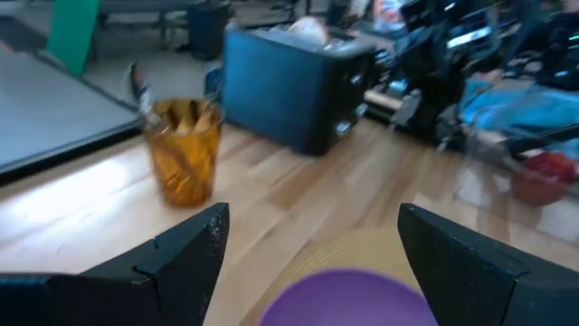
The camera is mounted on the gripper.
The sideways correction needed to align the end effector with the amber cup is 123 mm to the left.
